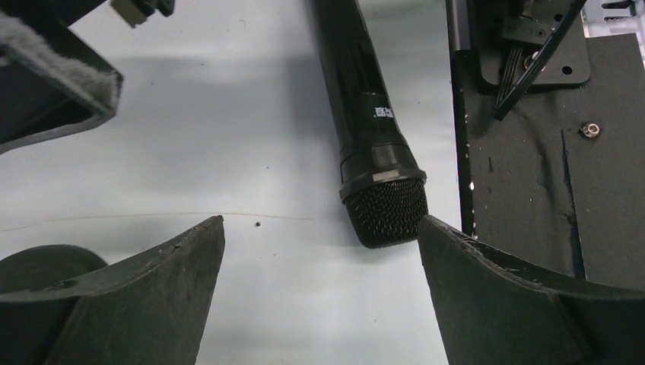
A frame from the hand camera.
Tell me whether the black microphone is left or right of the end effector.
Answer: right
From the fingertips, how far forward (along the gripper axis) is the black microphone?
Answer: around 0.022 metres
